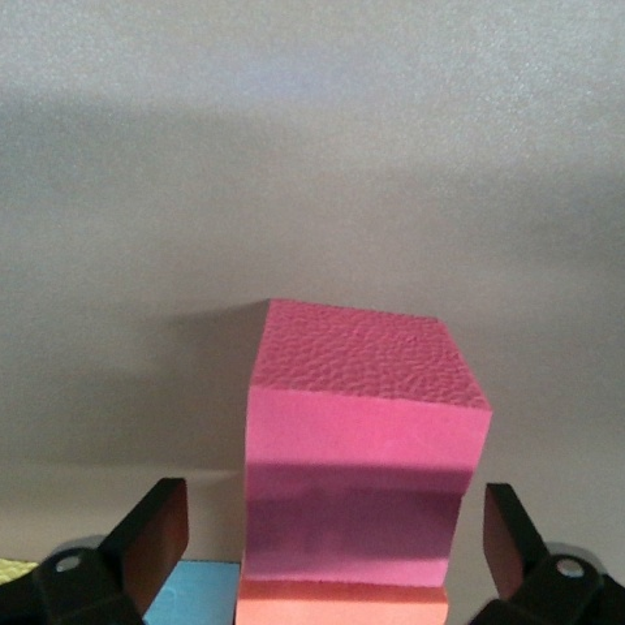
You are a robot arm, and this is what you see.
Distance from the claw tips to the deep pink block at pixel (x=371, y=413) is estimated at 5.8 cm.
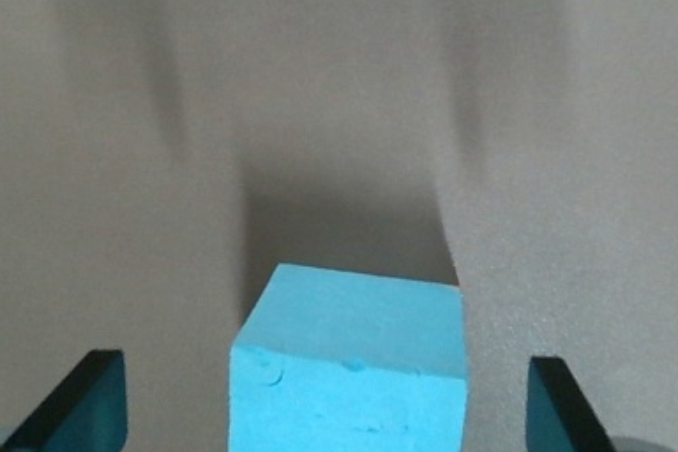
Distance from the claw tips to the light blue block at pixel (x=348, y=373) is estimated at 1.0 cm.
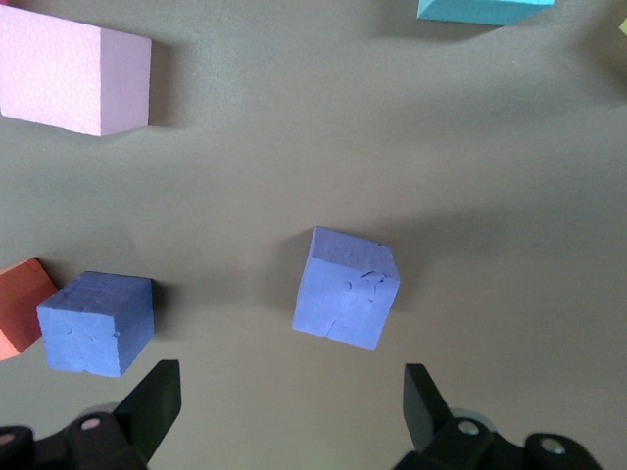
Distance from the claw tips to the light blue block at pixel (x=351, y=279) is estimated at 9.9 cm.
